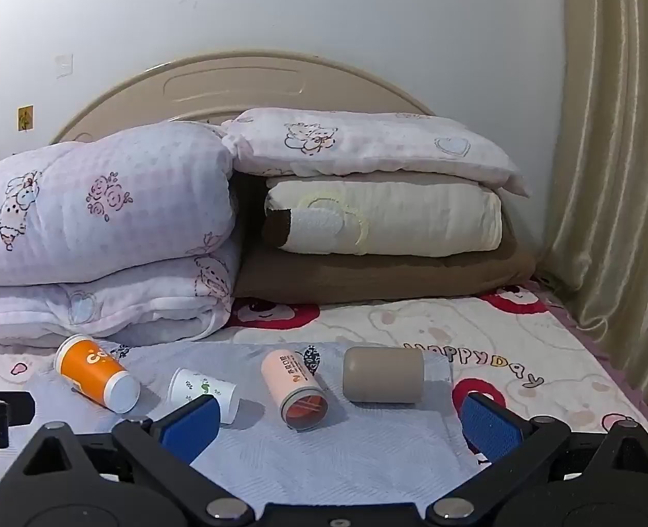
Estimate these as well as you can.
The curtain at (647, 186) or the taupe cup at (382, 374), which one's closer?
[a] the curtain
[b] the taupe cup

b

From where the camera stands, is the spot at pixel (317, 279) or the pink cup at (295, 389) closer?
[a] the spot at pixel (317, 279)
[b] the pink cup at (295, 389)

b

i need the depth for the orange cup at (94, 373)
[a] 17.3 inches
[b] 8.7 inches

a

Is the spot at pixel (625, 219) more distant from the camera than 20 inches?
[a] Yes
[b] No

a

